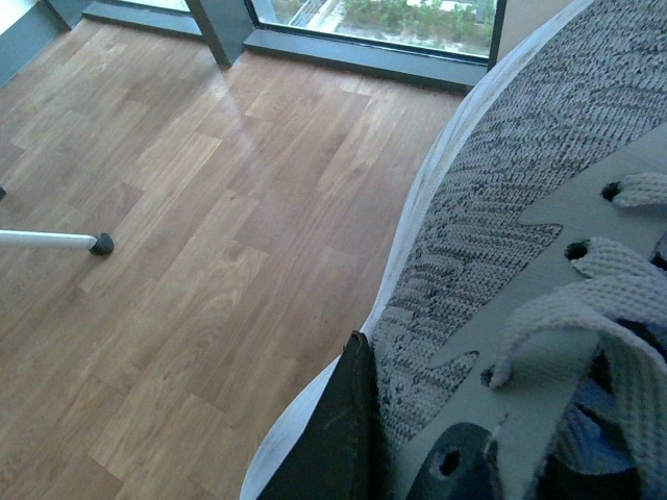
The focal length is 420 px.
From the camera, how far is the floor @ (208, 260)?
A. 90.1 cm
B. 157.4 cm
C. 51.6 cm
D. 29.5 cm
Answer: A.
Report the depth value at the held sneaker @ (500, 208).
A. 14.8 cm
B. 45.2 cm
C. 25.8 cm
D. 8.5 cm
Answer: D.
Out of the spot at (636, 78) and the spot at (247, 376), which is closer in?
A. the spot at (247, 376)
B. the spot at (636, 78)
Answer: B.
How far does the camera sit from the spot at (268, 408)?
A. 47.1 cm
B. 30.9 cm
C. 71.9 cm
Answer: C.
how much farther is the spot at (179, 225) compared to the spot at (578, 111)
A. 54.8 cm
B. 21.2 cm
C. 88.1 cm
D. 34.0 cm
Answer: C.
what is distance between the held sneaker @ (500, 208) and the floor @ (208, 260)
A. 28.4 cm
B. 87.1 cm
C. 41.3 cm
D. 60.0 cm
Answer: B.
